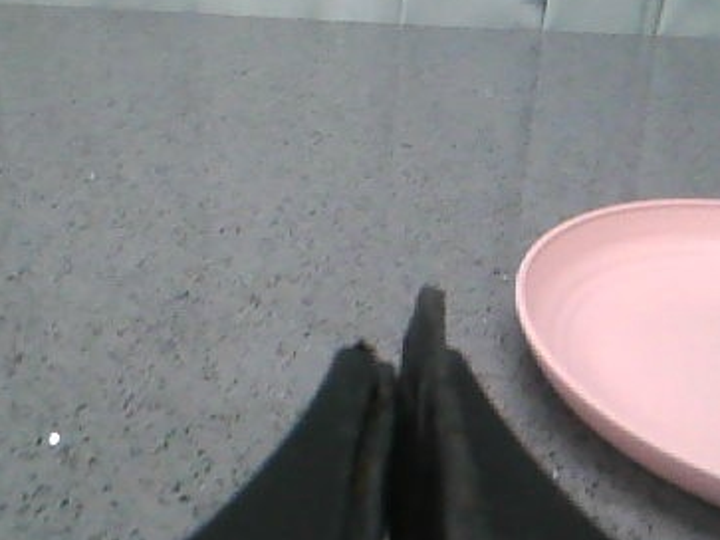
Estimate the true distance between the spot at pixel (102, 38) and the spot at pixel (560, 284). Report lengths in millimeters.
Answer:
428
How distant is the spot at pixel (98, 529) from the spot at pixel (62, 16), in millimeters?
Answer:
534
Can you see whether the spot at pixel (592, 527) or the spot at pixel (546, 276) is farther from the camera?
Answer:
spot at pixel (546, 276)
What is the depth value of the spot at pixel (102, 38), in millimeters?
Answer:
685
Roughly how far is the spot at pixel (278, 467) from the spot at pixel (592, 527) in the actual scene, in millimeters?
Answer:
27
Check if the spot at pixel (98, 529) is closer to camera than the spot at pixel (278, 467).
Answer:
No.
